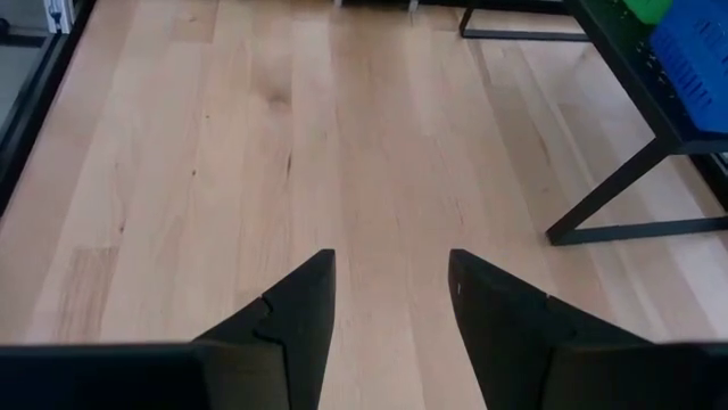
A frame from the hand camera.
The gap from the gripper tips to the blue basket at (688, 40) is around 10.7 inches.
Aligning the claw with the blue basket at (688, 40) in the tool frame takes 8.0 inches to the right and 2.8 inches up.
